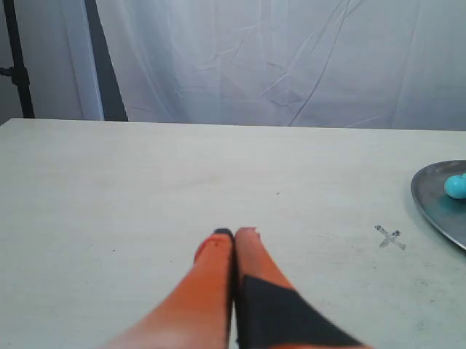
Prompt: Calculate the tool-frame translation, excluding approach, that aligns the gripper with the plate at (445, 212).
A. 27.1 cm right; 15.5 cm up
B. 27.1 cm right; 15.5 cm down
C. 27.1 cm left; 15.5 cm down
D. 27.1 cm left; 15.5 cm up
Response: B

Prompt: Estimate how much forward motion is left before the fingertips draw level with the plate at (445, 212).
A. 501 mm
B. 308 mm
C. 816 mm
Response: B

